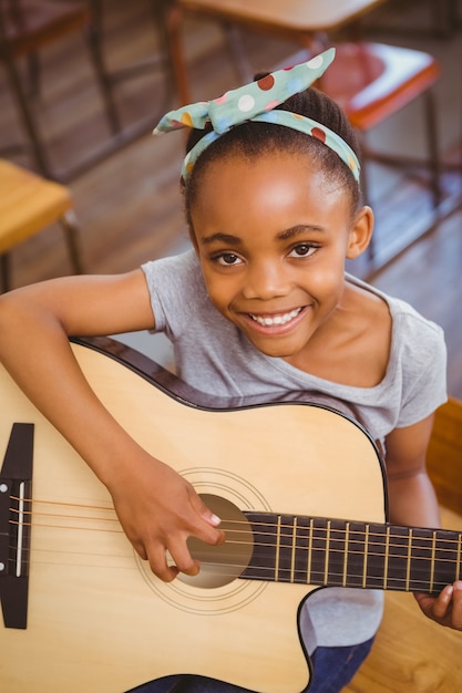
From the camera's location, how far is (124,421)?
42.4 inches

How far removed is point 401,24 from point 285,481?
11.5 feet

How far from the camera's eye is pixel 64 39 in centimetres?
437

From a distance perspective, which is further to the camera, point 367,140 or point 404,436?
point 367,140

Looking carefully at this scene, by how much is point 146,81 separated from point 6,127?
67 cm

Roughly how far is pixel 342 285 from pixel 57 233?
2182 mm

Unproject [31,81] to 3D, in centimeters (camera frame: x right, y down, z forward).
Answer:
(-92, -122, 393)

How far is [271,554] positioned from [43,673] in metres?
0.34

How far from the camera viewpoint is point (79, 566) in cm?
108

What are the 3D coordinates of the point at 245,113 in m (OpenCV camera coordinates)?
(0.01, -0.24, 0.88)

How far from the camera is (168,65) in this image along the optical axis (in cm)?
366

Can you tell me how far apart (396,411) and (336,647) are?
325 mm

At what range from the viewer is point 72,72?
13.4ft

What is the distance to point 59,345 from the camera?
1.06 m

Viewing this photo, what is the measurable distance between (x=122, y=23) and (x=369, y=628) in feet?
13.2

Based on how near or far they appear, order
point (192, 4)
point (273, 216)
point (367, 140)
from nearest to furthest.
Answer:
1. point (273, 216)
2. point (192, 4)
3. point (367, 140)

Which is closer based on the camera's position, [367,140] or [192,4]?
[192,4]

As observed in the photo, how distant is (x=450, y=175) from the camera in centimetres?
296

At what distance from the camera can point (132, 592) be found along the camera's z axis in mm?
1062

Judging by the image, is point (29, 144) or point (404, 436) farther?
point (29, 144)

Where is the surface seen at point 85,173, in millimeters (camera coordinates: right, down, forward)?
(-563, -672, 3314)

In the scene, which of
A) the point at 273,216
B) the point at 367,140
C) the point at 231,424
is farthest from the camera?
the point at 367,140

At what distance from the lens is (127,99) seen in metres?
3.75
